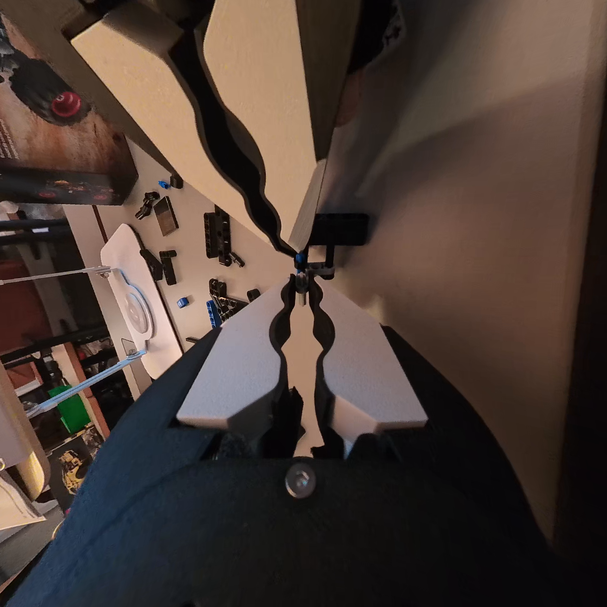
The spot at pixel (x=39, y=221) lies at roughly 109.2 centimeters from the camera.
The camera depth at the spot at pixel (x=283, y=174) is 8.7 centimeters.
Of the spot at pixel (x=477, y=236) and the spot at pixel (x=37, y=557), the one in front from the camera's view is the spot at pixel (x=477, y=236).
